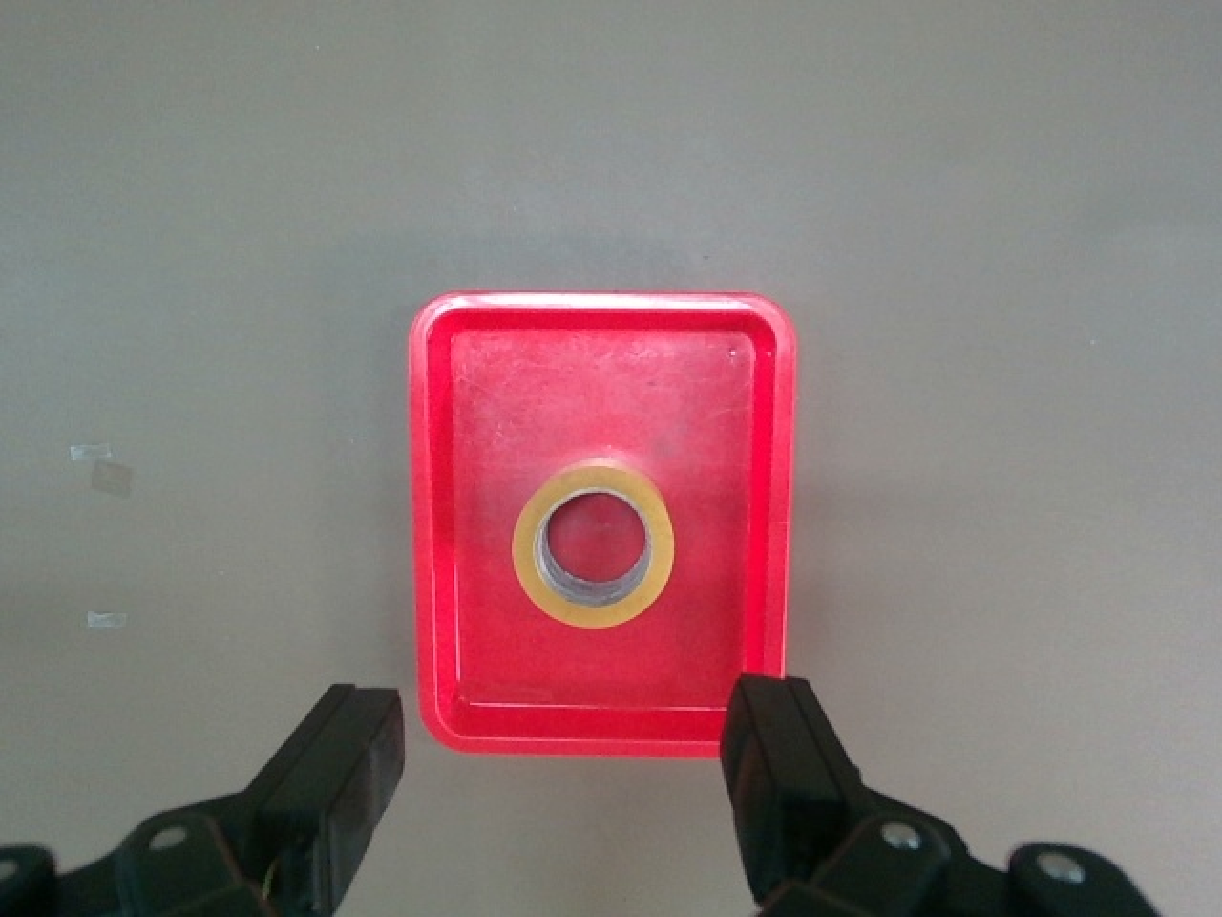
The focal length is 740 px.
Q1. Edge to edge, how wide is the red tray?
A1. 10.3 inches

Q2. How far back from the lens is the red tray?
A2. 21.9 inches

